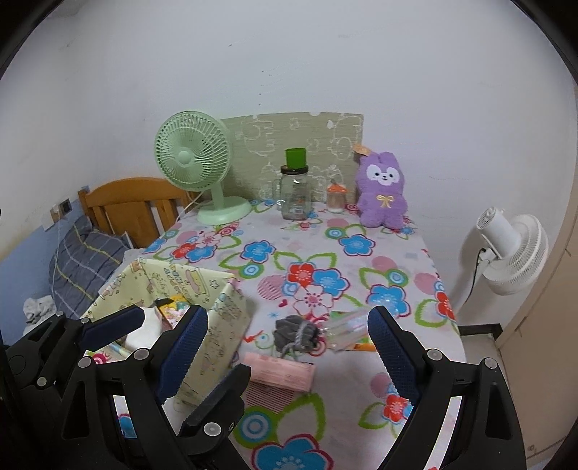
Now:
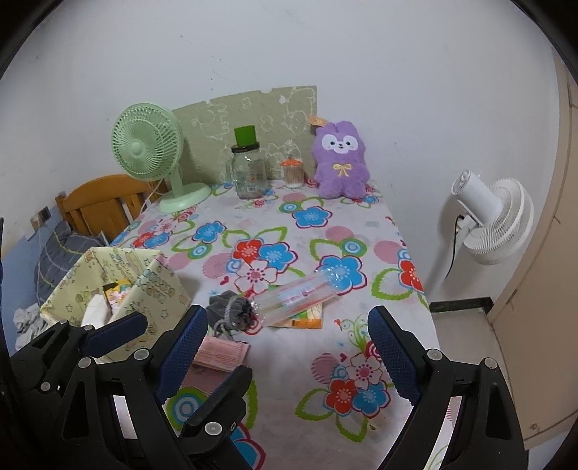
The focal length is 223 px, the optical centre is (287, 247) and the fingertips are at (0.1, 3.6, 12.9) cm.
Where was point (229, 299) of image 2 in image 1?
[300, 324]
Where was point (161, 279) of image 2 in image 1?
[233, 303]
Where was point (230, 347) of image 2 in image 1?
[300, 369]
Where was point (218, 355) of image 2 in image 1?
[288, 376]
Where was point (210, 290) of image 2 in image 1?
[269, 312]
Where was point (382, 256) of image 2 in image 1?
[421, 288]
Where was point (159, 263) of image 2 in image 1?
[232, 287]
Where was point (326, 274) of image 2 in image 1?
[377, 302]
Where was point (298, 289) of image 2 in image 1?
[364, 318]
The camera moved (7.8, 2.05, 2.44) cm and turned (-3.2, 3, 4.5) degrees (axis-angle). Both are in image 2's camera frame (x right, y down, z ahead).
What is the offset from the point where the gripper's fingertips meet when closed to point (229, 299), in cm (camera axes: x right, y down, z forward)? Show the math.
Match in image 1: (300, 324)
Lens distortion: small
Corrected for the turn = (300, 324) rotated by (3.2, -3, -4.5) degrees = (294, 309)
Shift in x = 294 − 229 = 65 px
Pixels from centre = 294 − 287 = 7 px
Depth = (focal length × move right − pixels from centre × move ahead) / shift = (223 × 7.8 − 7 × 2.44) / 65 = (1739.4 − 17.08) / 65 = 1722.32 / 65 = 26.5 cm
Right of the camera ≈ -7.2 cm
Down from the camera ≈ 6.3 cm
From the fingertips = (right, down, depth) − fingertips = (-7.2, 6.3, 26.5) − (0.1, 3.6, 12.9) = (-7.3, 2.7, 13.6) cm
Between the fingers? no
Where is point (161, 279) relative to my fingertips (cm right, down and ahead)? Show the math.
Match in image 1: (233, 303)
Lens distortion: too large to triangulate
Depth by eye ≈ 23.7 cm
Right of the camera ≈ -15.2 cm
Down from the camera ≈ 3.8 cm
From the fingertips = (right, down, depth) − fingertips = (-15.2, 3.8, 23.7) − (0.1, 3.6, 12.9) = (-15.3, 0.2, 10.8) cm
Between the fingers? no
